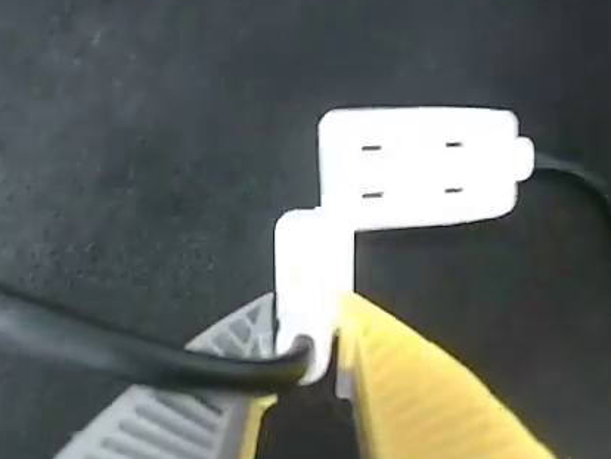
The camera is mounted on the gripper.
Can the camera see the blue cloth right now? No
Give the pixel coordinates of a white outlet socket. (x=422, y=168)
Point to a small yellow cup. This image doesn't seem to have a small yellow cup in it.
